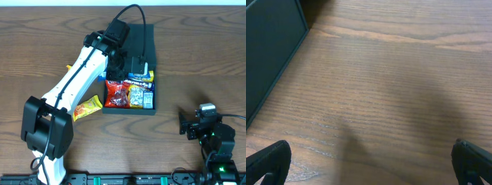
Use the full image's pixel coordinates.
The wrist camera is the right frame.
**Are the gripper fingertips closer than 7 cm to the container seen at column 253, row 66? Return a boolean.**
false

